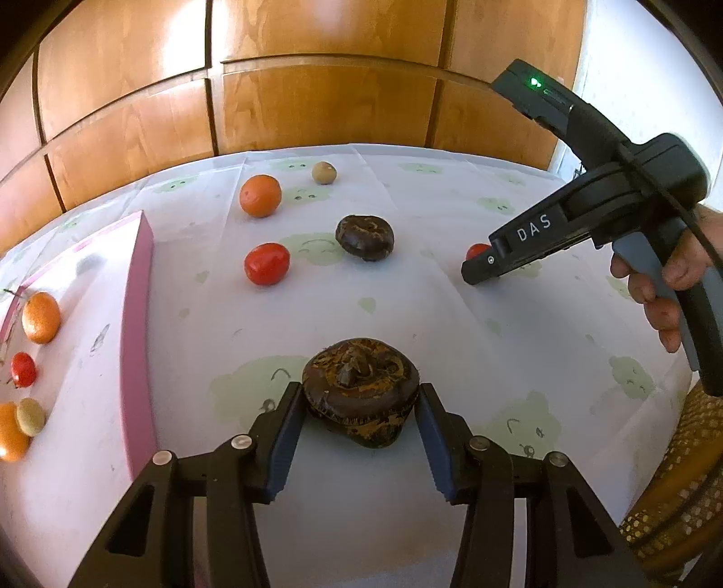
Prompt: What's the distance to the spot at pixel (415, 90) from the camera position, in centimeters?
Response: 35.4 cm

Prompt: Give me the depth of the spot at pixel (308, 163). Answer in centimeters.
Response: 32.2 cm

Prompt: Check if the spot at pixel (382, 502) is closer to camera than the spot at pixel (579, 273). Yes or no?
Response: yes

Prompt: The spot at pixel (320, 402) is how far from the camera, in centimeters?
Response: 9.8 cm

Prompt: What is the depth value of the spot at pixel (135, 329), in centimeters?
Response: 11.6 cm

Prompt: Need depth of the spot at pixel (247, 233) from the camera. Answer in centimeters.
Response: 21.0 cm

